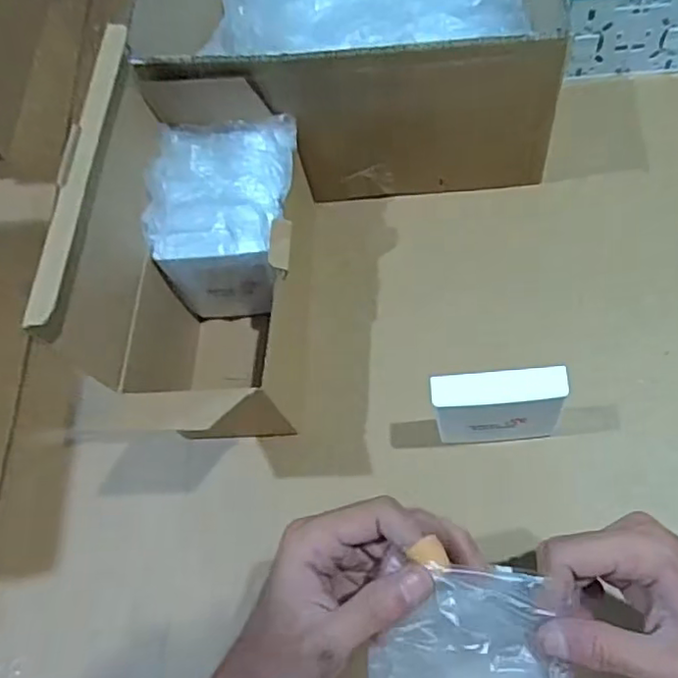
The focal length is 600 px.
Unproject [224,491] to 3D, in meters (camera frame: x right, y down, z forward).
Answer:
(-0.080, 0.117, 0.465)

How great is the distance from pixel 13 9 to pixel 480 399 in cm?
61.3

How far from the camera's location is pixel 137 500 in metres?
0.467

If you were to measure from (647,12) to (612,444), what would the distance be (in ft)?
1.255

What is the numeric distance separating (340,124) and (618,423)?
0.308 meters

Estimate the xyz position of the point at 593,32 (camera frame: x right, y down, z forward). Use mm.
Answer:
(234, -274, 532)

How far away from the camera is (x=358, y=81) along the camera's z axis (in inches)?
17.02

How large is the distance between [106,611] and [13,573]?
0.251 ft

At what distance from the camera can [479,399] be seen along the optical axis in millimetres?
368

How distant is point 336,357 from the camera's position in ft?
1.607

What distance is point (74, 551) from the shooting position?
0.462 meters

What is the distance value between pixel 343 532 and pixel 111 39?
33.0cm

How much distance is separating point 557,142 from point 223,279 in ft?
1.045

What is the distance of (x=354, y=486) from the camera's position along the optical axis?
0.449 m

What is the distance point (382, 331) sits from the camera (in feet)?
1.611

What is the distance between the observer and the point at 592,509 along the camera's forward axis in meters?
0.394

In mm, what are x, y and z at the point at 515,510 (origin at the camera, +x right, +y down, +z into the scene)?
(131, 127, 413)

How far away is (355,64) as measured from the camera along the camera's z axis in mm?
415
